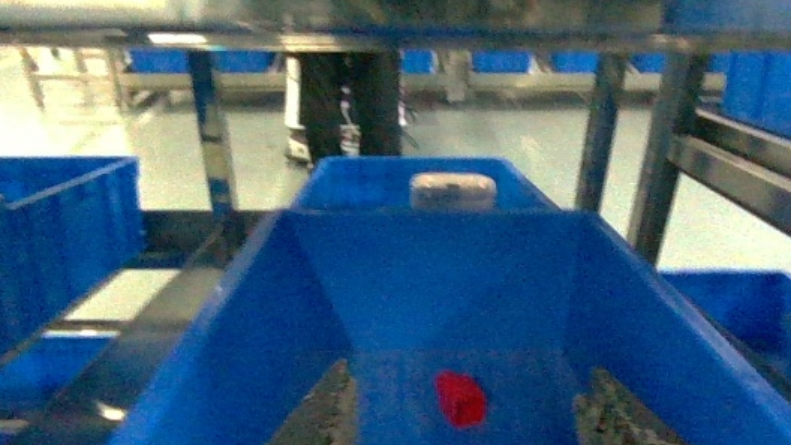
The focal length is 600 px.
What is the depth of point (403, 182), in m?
1.065
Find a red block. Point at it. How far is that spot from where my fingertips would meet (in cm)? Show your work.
Where the fingertips would meet: at (463, 380), depth ≈ 10.1 cm
Red block: at (460, 399), depth ≈ 57.4 cm
Ahead = object depth − fingertip depth = 57.4 − 10.1 = 47.3 cm
Right of the fingertips ≈ 3.9 cm
Down from the fingertips ≈ 12.5 cm
Straight-line distance = √(ahead² + right² + down²) = √(47.3² + 3.9² + 12.5²) = 49.1 cm
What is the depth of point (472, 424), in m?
0.582
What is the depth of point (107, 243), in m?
0.917
